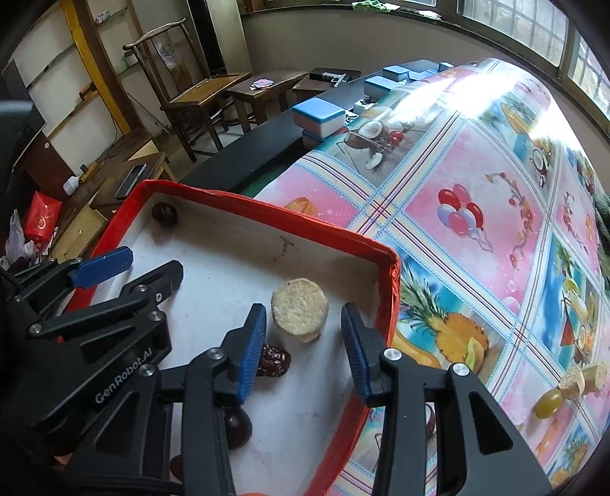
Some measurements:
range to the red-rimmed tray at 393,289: 4.3 inches
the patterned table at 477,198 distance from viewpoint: 5.8 inches
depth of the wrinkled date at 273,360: 4.3 inches
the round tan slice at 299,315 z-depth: 4.4 inches
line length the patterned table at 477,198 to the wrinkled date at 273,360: 7.3 inches
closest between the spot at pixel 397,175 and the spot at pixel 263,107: The spot at pixel 397,175
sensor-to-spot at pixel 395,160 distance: 6.2 inches
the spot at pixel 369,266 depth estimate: 5.3 inches
